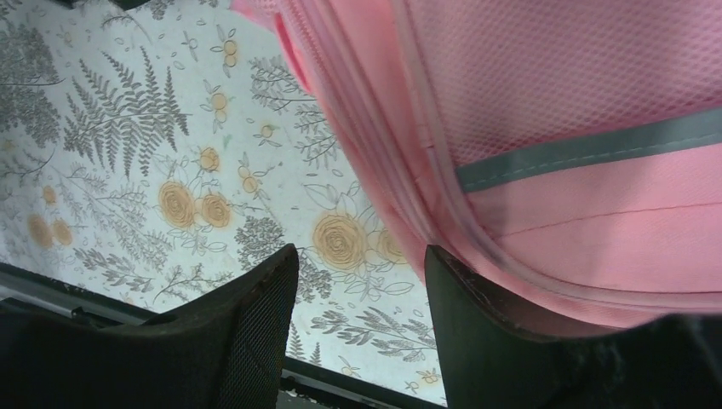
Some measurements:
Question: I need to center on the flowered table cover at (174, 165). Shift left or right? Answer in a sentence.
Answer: To center on the flowered table cover at (174, 165), the arm must translate left.

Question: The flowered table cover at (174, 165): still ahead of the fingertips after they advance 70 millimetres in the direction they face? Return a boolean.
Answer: true

